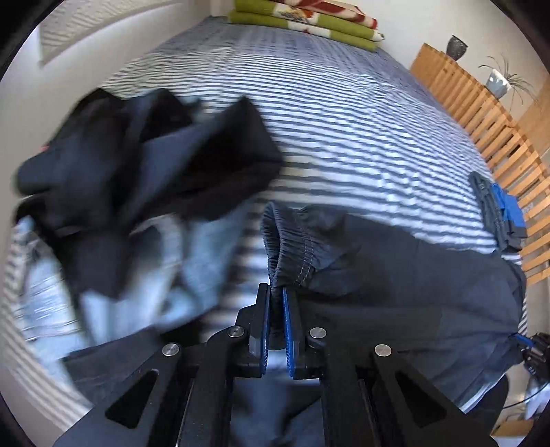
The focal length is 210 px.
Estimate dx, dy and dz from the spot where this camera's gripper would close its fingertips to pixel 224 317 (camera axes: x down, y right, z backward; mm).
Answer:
(57, -54, -81)

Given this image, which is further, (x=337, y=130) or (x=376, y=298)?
(x=337, y=130)

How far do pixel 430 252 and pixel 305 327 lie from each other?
1.005 feet

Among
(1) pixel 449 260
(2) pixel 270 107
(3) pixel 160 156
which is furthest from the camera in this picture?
(2) pixel 270 107

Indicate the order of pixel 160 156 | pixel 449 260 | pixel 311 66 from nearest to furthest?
pixel 160 156 < pixel 449 260 < pixel 311 66

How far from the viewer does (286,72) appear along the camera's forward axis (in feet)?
1.591

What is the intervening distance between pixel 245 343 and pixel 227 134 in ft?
0.619

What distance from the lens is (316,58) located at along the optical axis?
0.599 m

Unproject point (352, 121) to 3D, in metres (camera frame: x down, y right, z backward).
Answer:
(-0.255, 0.179, -0.414)

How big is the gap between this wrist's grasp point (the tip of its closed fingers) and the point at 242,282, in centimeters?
10.4

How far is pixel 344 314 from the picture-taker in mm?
188

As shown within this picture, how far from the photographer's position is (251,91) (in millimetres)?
410

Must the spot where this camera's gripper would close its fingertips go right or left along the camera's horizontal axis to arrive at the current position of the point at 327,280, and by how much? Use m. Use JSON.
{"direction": "right", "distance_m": 0.049}

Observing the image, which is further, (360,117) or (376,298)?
(360,117)

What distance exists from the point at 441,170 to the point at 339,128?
30.4 centimetres

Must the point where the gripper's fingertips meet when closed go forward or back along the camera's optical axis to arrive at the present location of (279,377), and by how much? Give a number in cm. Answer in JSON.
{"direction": "forward", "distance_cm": 4.6}

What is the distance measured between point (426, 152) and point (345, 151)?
0.285m

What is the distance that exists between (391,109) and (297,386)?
701 mm

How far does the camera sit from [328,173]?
0.326 meters

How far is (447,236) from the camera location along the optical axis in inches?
12.77

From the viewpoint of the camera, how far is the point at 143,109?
16.5cm

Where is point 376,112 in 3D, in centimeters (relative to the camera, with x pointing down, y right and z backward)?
(-32.5, 27.6, -45.7)

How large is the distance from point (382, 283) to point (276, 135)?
290mm

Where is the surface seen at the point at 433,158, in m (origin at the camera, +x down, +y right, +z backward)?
(-0.200, 0.430, -0.424)

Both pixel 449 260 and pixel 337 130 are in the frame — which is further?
pixel 337 130

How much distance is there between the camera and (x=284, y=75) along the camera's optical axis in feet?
1.551

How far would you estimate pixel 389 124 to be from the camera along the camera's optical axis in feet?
1.451
